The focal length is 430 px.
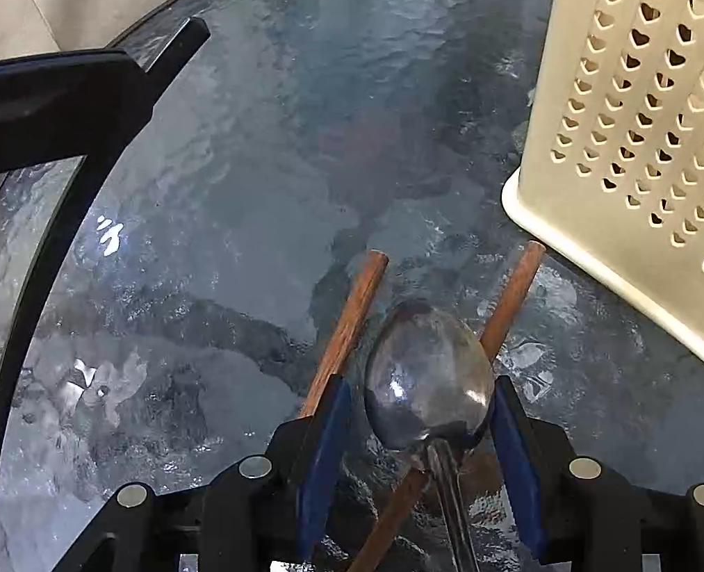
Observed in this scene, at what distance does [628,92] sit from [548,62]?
23mm

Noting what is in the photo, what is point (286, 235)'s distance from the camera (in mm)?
154

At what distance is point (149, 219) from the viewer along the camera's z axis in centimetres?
16.7

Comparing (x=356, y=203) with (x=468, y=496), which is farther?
(x=356, y=203)

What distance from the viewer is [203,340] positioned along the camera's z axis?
14.0cm

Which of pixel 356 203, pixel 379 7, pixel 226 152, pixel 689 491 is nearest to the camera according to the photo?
pixel 689 491

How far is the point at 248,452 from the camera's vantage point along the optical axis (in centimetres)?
12.3

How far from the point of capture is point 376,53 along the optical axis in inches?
7.74

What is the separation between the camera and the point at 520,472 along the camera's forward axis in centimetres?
7.7

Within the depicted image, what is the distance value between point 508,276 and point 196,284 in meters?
0.110

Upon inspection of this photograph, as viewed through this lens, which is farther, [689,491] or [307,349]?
[307,349]

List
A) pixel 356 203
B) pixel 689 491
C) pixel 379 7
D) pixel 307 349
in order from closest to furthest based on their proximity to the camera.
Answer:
pixel 689 491 → pixel 307 349 → pixel 356 203 → pixel 379 7

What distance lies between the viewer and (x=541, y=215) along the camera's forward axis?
0.434 ft

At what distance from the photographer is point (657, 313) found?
0.371ft

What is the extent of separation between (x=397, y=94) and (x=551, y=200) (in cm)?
9.4

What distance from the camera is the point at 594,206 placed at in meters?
0.107

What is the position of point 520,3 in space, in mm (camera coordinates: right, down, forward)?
(101, -182, 214)

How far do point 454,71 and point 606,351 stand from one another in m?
0.146

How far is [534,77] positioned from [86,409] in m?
0.245

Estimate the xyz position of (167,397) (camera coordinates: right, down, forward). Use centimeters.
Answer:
(-6.4, 3.7, 13.3)

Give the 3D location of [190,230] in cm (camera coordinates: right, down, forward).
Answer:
(-6.5, -2.1, 16.1)

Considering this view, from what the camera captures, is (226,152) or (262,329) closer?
(262,329)

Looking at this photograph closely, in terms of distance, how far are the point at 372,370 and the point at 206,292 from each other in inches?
2.75
